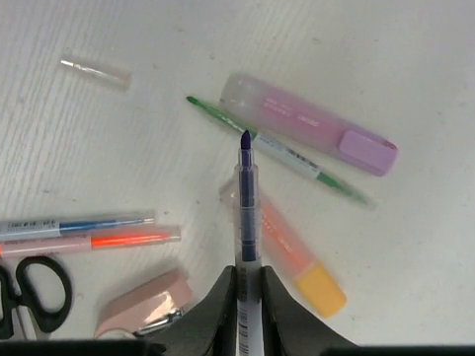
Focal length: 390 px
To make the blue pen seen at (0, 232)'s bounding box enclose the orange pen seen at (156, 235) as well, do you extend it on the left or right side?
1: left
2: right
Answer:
2
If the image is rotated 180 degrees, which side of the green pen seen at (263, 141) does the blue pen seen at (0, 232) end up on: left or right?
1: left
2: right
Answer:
2
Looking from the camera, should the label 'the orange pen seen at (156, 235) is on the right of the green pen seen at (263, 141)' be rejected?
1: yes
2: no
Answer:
1
